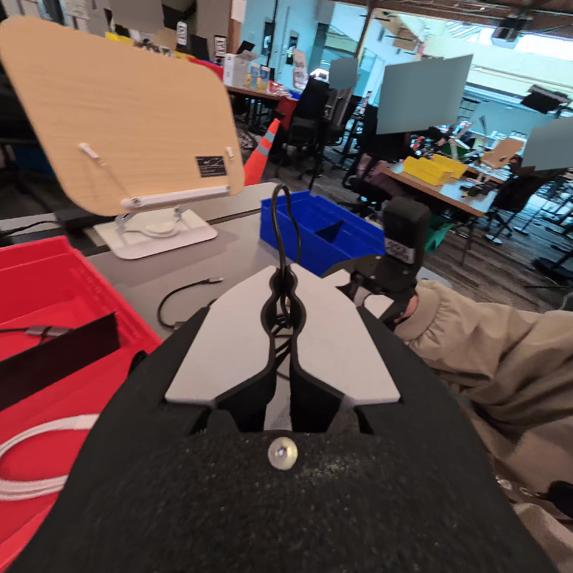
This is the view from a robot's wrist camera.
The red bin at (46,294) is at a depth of 35.0 cm.
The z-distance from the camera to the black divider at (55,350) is 26.5 cm.
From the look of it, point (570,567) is 22.3 cm from the camera.
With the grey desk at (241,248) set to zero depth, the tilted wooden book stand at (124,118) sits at -22.2 cm.
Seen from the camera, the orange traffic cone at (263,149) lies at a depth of 207.9 cm.
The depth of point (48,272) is 33.7 cm.
